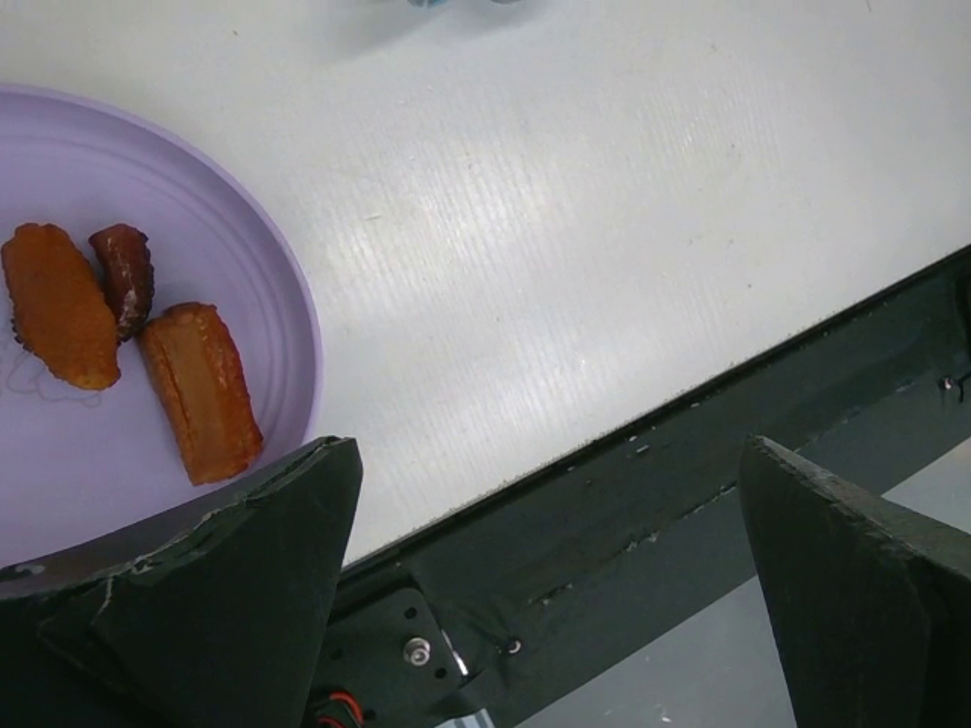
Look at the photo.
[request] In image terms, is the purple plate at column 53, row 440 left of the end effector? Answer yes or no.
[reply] Yes.
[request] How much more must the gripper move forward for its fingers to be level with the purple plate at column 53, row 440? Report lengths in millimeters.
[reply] Around 63 mm.
